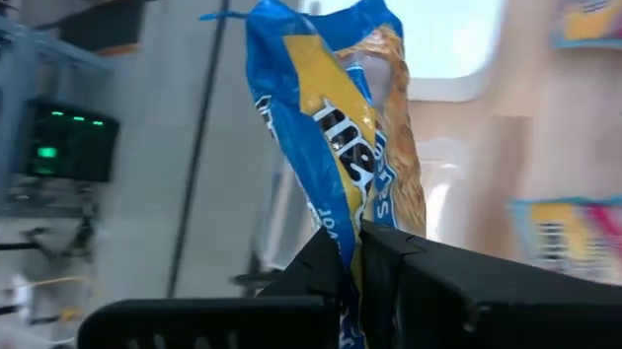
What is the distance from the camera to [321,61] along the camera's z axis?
0.306 feet

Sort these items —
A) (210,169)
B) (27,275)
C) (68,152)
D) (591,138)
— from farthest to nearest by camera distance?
(27,275)
(68,152)
(210,169)
(591,138)

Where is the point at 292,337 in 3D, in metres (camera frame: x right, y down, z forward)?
(-0.002, 0.018, 0.036)

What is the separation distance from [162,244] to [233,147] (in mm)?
731

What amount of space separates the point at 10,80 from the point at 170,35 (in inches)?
37.67

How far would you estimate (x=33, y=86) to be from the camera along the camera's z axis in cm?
199.6

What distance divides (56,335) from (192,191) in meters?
1.688

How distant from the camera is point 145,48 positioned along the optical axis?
221.8 centimetres

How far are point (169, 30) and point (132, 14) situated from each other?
0.569 m

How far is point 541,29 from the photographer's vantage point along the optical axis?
299mm

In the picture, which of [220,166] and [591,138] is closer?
[591,138]

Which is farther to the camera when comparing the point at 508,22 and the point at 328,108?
the point at 508,22

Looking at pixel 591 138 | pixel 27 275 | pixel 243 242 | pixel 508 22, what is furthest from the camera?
pixel 27 275

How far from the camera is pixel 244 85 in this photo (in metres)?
1.637

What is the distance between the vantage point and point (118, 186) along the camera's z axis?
7.013ft

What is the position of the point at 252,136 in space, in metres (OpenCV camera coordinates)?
(-0.285, -0.184, 1.556)

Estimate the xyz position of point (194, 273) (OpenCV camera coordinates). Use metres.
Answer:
(-0.606, 0.513, 1.648)

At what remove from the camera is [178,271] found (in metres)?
1.716

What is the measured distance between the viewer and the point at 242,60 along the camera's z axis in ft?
5.485

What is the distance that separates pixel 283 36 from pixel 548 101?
0.299 metres

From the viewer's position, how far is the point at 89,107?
2.404 metres

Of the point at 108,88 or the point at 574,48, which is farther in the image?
the point at 108,88

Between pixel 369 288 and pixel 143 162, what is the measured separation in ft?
7.313
